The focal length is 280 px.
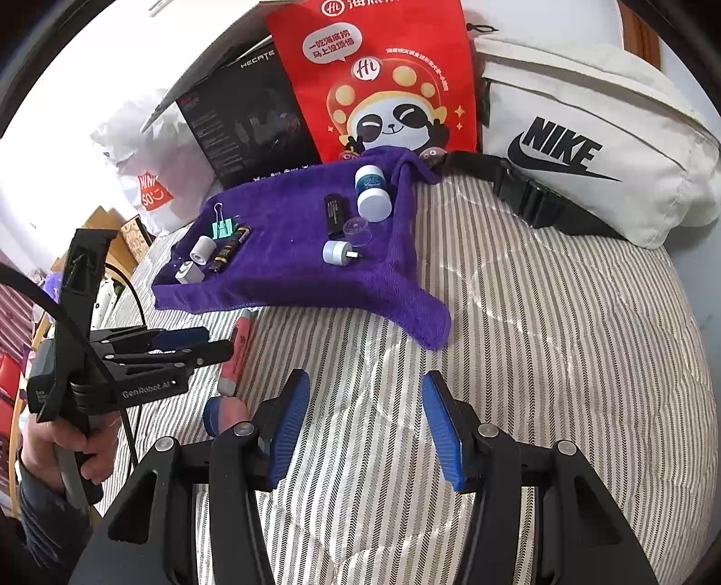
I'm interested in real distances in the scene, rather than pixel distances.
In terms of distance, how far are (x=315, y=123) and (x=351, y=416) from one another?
358mm

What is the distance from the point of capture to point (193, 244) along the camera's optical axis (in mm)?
355

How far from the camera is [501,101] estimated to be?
229mm

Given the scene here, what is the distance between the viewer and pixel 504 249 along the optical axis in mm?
236

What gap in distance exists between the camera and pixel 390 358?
8.00 inches

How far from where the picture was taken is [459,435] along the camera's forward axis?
0.245 ft

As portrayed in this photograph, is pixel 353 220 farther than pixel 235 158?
No

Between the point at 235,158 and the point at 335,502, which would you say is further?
the point at 235,158

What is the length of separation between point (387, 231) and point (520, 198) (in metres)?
0.146

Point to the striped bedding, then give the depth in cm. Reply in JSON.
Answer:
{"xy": [563, 338], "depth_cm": 17.3}

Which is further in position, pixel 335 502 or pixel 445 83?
pixel 445 83

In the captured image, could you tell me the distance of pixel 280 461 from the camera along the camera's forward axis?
72 millimetres

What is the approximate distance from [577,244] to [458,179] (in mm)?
169

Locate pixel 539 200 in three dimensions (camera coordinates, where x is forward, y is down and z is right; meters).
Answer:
(0.219, -0.104, 0.170)

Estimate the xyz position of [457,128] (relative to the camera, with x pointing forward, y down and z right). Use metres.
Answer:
(0.288, -0.228, 0.117)

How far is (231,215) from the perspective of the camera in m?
0.395

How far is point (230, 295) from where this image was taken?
0.845 feet

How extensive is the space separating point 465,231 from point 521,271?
73 millimetres
